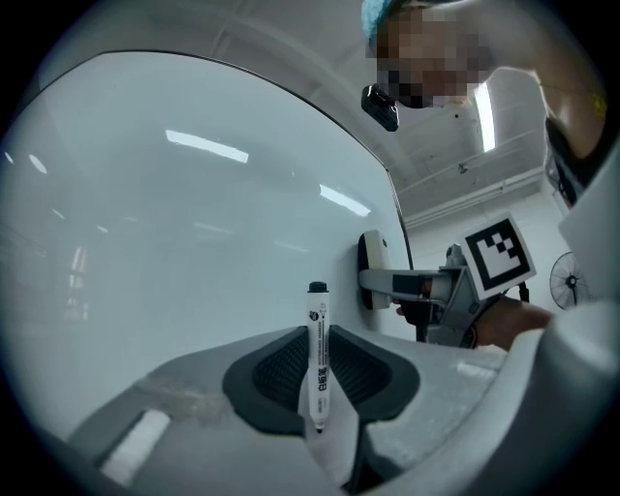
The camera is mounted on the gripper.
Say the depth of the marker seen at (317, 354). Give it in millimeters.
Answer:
It's roughly 94 mm from the lens.
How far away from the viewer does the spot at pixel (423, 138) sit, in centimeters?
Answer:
That's 185.1 cm.
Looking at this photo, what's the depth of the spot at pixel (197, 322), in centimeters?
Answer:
It's 9.8 cm away.
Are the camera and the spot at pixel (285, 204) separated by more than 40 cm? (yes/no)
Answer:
no
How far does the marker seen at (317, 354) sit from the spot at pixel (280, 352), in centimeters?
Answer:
Best guess: 4.2 cm.
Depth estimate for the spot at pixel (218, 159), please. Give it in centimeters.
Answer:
I'd estimate 14.9 cm.
